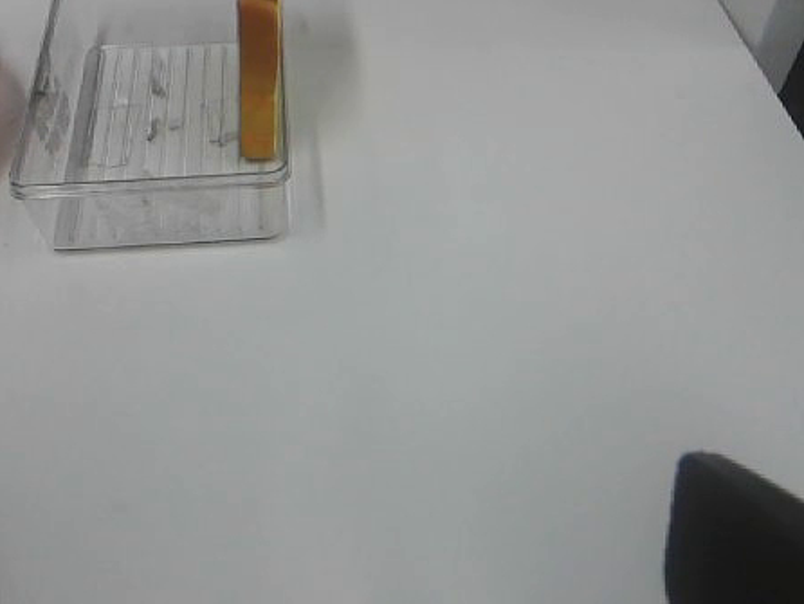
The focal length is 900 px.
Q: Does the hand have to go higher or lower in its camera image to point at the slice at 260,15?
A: Up.
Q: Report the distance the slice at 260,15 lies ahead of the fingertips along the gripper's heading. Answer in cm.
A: Roughly 34.3 centimetres.
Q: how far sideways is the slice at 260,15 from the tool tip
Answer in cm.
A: 1.8 centimetres left.
